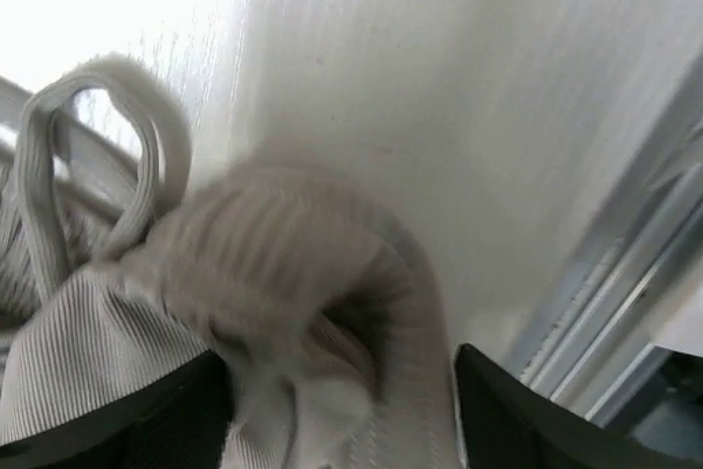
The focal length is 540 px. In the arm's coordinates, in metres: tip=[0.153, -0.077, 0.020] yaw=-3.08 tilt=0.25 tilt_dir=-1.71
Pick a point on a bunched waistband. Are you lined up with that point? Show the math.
Bunched waistband: pixel (300, 314)
Going straight down, the gripper lands at: (344, 354)
Gap right in the picture ≈ -0.011 m
Gap up in the picture ≈ 0.023 m
Picture right, in the arm's axes = (cos(yaw), sin(yaw)) = (cos(-3.08), sin(-3.08)) = (-0.998, -0.062)
Picture up, in the arm's axes = (-sin(yaw), cos(yaw)) = (0.062, -0.998)
Move = gap right · picture right + gap up · picture up = -0.011 · (-0.998, -0.062) + 0.023 · (0.062, -0.998) = (0.012, -0.022) m
New position = tip + move = (0.153, -0.077) + (0.012, -0.022) = (0.165, -0.099) m
Length of the move = √(0.012² + (-0.022)²) = 0.025 m
Lined up (within 0.02 m)? 0.025 ≥ 0.02, so no
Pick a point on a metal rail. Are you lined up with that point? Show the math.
Metal rail: pixel (642, 261)
Going straight down, the gripper lands at: (344, 354)
Gap right in the picture ≈ 0.100 m
Gap up in the picture ≈ 0.006 m
Picture right, in the arm's axes = (cos(yaw), sin(yaw)) = (cos(-3.08), sin(-3.08)) = (-0.998, -0.062)
Picture up, in the arm's axes = (-sin(yaw), cos(yaw)) = (0.062, -0.998)
Move = gap right · picture right + gap up · picture up = 0.100 · (-0.998, -0.062) + 0.006 · (0.062, -0.998) = (-0.099, -0.012) m
New position = tip + move = (0.153, -0.077) + (-0.099, -0.012) = (0.054, -0.089) m
Length of the move = √((-0.099)² + (-0.012)²) = 0.100 m
Lined up (within 0.02 m)? 0.100 ≥ 0.02, so no
